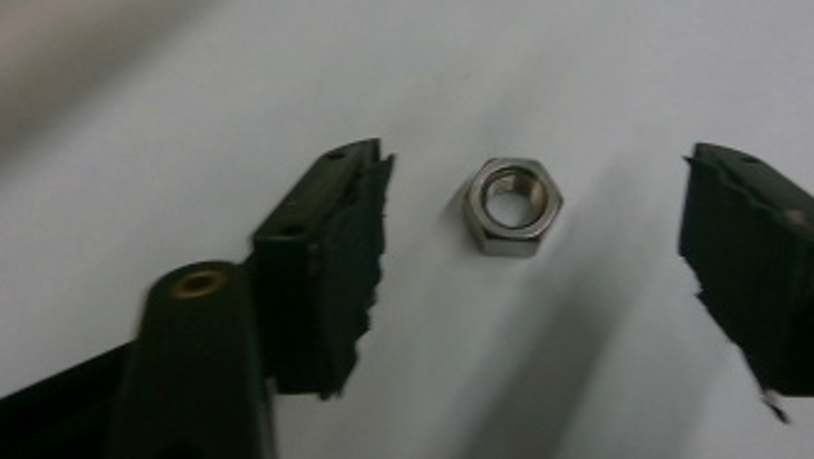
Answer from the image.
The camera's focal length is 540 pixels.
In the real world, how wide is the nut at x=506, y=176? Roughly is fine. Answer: 2 centimeters
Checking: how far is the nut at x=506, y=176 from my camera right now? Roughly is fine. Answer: 13 centimeters
